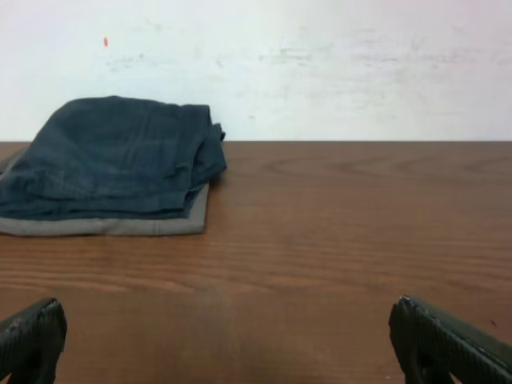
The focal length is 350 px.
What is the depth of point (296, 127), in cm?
60.3
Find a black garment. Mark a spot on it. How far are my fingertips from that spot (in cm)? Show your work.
Where the fingertips would meet: pixel (226, 315), depth ≈ 9.5 cm
Black garment: pixel (122, 159), depth ≈ 45.0 cm
Forward = object depth - fingertip depth = 45.0 - 9.5 = 35.5 cm
Right of the fingertips ≈ -13.9 cm
Down from the fingertips ≈ -7.7 cm
Distance = sqrt(forward^2 + right^2 + down^2) = sqrt(35.5^2 + (-13.9)^2 + (-7.7)^2) = 38.9 cm
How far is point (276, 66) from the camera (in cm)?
54.7
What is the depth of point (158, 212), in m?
0.381
